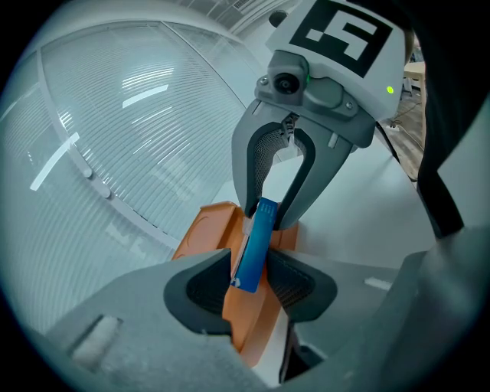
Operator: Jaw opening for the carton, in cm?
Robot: 1.5 centimetres
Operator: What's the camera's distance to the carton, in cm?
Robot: 7.4 centimetres
